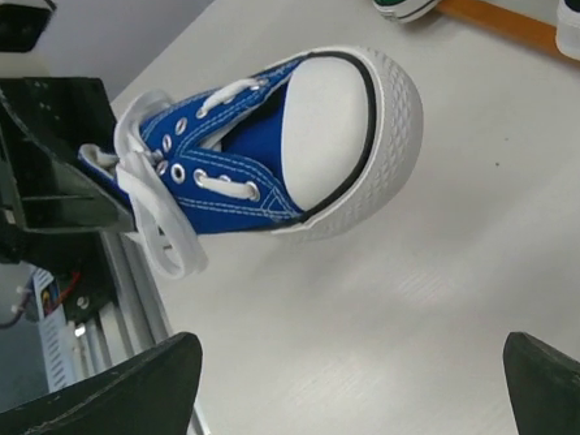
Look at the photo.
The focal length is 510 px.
the white toe cap at pixel (328, 103) tip-to-tip length: 61 mm
the white toe cap at pixel (328, 103) camera distance: 208 mm
the blue shoe at pixel (299, 149) observed depth: 215 mm
